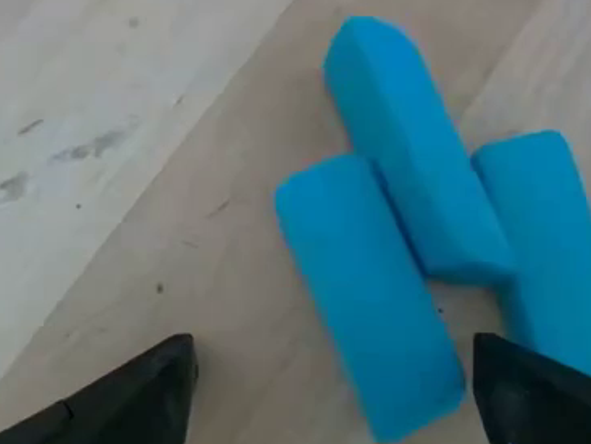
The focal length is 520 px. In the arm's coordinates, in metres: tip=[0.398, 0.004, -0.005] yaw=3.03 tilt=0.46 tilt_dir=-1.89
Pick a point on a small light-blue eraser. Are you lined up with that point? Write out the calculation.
Small light-blue eraser: pixel (381, 86)
Where the gripper would land: (328, 350)
Error right in the image ≈ 0.007 m
Error up in the image ≈ 0.051 m
Image right, in the arm's axes = (cos(yaw), sin(yaw)) = (cos(3.03), sin(3.03)) = (-0.994, 0.111)
Image up, in the arm's axes = (-sin(yaw), cos(yaw)) = (-0.111, -0.994)
Move = error right · image right + error up · image up = 0.007 · (-0.994, 0.111) + 0.051 · (-0.111, -0.994) = (-0.013, -0.050) m
Goal = tip + move = (0.398, 0.004) + (-0.013, -0.050) = (0.385, -0.046) m
Length of the move = √((-0.013)² + (-0.050)²) = 0.052 m
Lined up (within 0.02 m)? 0.052 ≥ 0.02, so no
